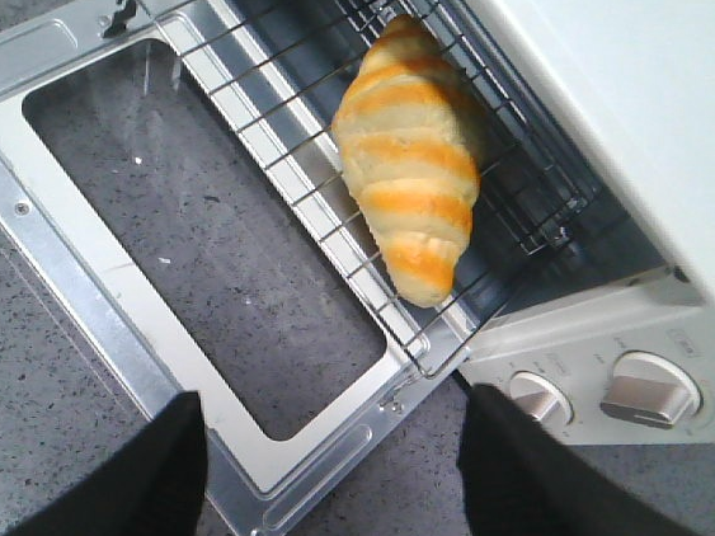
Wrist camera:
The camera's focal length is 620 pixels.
estimated depth of the spot at pixel (213, 128): 37.9 cm
closer to camera (the spot at pixel (409, 480) vs the spot at pixel (268, 451)): The spot at pixel (268, 451)
z offset the spot at pixel (167, 142) from the spot at pixel (412, 235): 7.1 cm
range to the spot at pixel (244, 20): 35.8 cm
camera depth of the spot at pixel (648, 59): 24.2 cm
